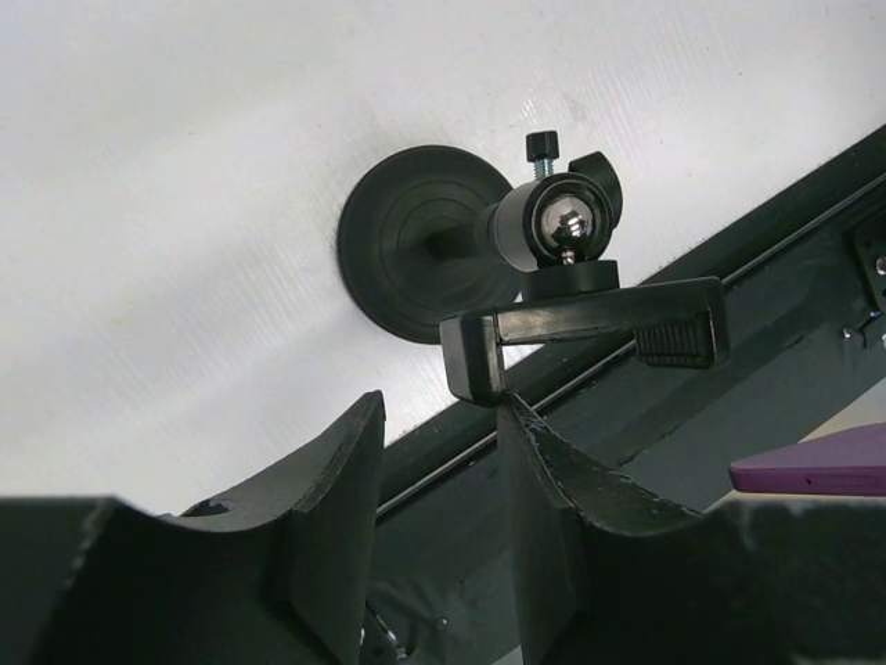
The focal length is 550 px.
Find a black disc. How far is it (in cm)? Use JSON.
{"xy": [425, 190], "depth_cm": 30.1}
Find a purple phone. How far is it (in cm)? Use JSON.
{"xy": [845, 463], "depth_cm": 13.5}
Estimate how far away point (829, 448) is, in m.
0.15
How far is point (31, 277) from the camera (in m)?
0.27
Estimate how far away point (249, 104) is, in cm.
28.4
